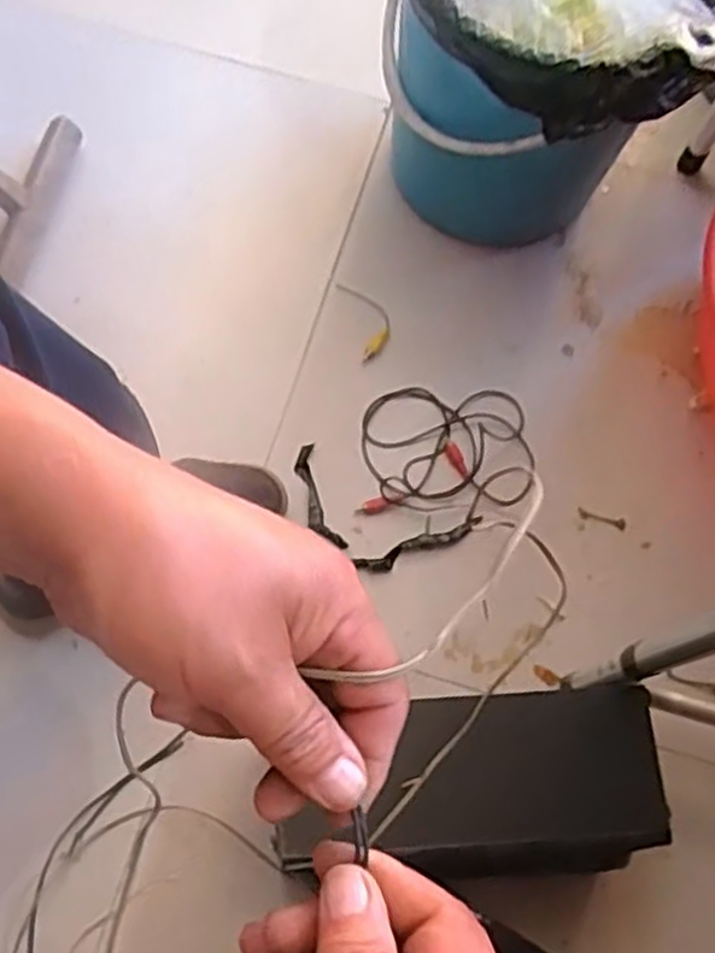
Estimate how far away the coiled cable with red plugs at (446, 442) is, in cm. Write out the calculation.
Opposite edges: (360, 454), (534, 455)
Actual size ≈ 16.3 cm
Apparent size = √((534 − 360)² + (455 − 454)²) = 174 px
Focal length ≈ 860 px
Depth = focal length × actual size ÷ apparent size = 860 × 16.3 ÷ 174 = 80.6 cm
